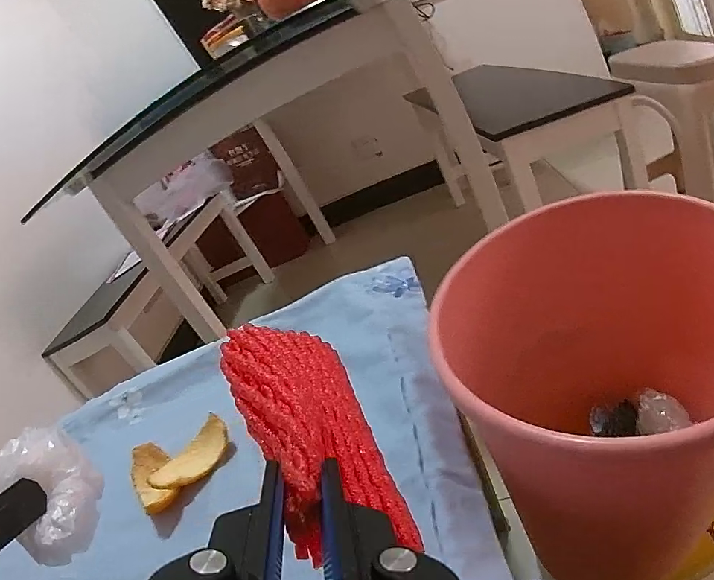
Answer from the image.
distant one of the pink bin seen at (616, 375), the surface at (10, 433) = the surface at (10, 433)
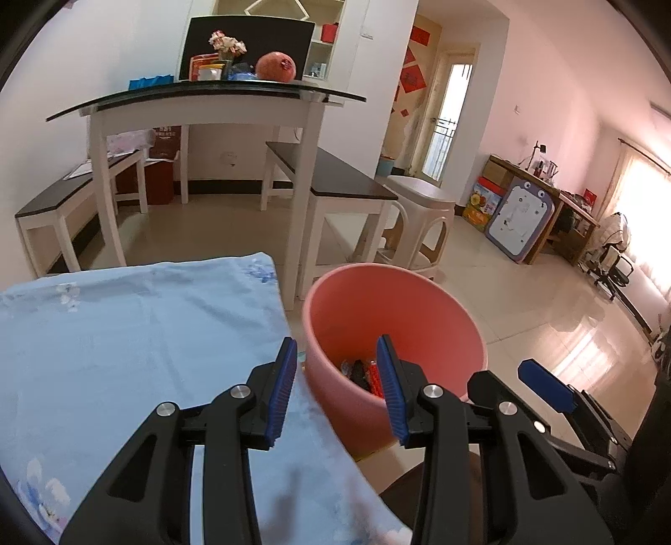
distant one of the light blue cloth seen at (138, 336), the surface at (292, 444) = the light blue cloth seen at (138, 336)
